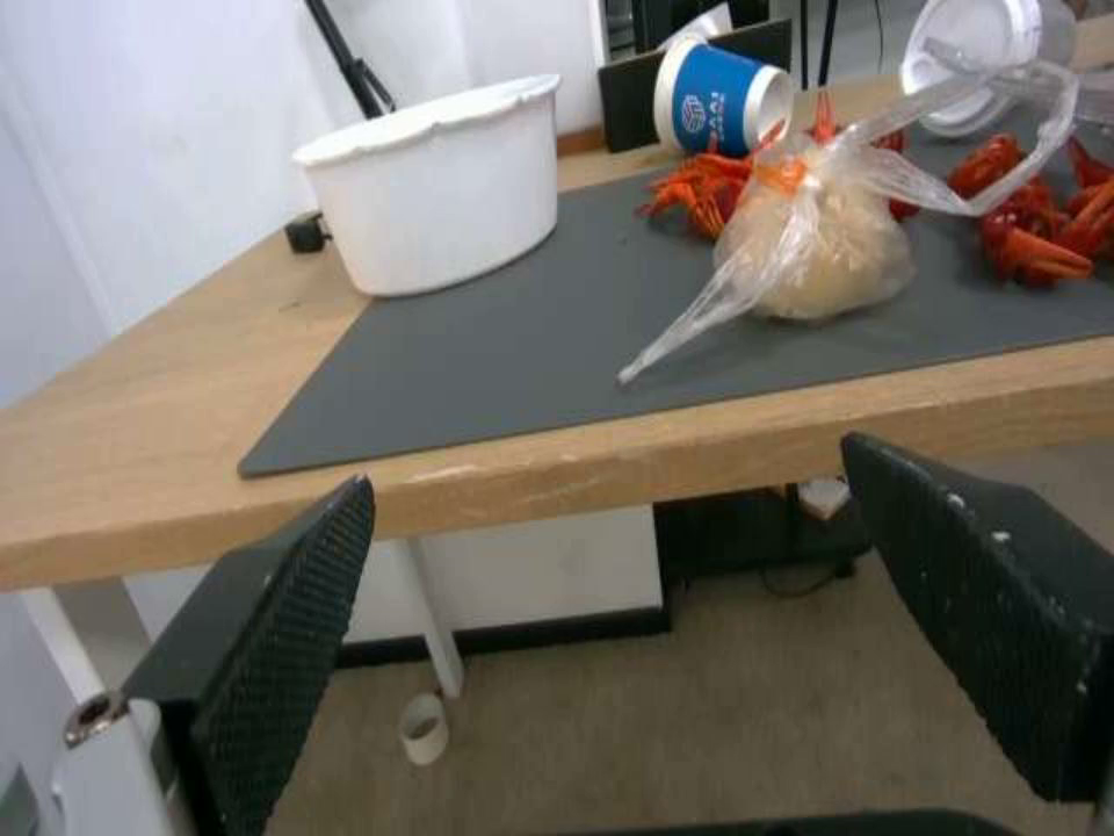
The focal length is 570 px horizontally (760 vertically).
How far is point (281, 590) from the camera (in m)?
0.083
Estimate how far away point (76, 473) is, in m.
0.347
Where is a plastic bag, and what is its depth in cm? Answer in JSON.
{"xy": [795, 259], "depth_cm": 24.8}
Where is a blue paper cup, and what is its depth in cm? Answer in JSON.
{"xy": [721, 100], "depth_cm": 52.9}
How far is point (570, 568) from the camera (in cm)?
114.0
